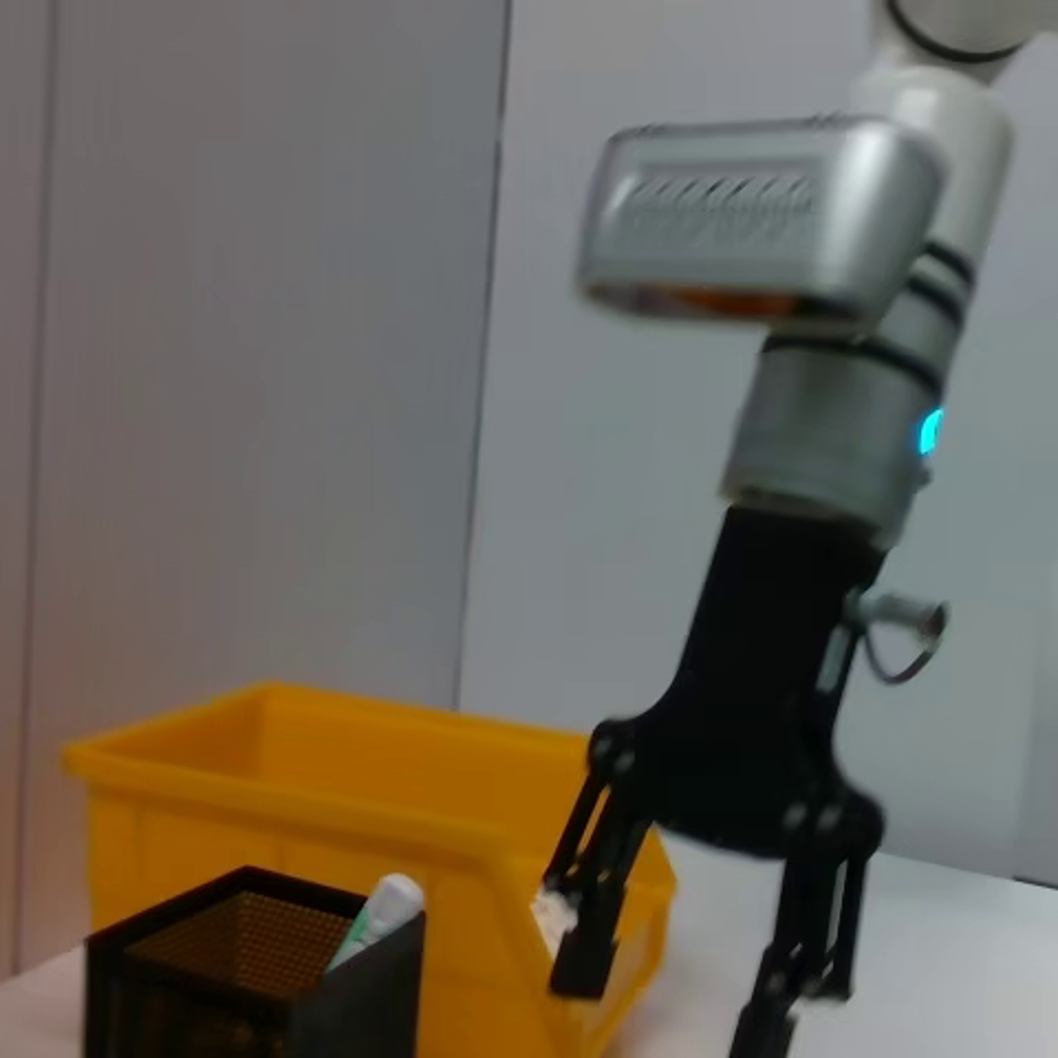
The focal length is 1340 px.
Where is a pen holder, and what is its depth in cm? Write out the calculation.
Location: (232, 992)
Edge pixels: (87, 963), (422, 963)
Size in the image = 422 - 87 = 335 px
Physical size: about 9.6 cm
Distance from the camera = focal length * physical size / size in the image = 1340 * 9.6 / 335 = 38.4 cm
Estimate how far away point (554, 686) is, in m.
0.96
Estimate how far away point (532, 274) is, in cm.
93.1
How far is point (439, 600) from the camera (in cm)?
93.4
